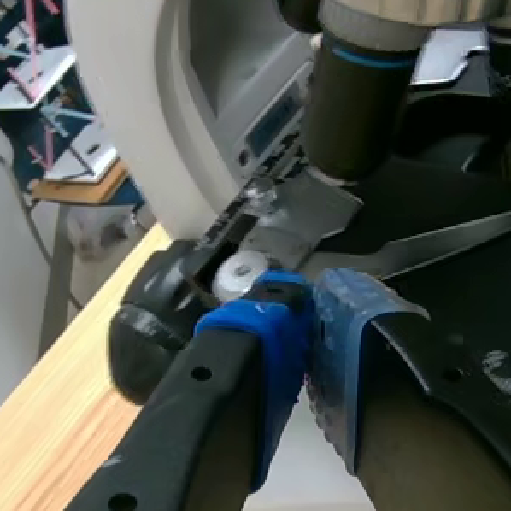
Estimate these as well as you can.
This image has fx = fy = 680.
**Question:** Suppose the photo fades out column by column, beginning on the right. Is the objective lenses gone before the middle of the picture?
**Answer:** yes

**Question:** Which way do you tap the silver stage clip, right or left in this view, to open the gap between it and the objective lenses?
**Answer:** right

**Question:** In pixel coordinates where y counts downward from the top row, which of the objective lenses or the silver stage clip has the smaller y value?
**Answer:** the objective lenses

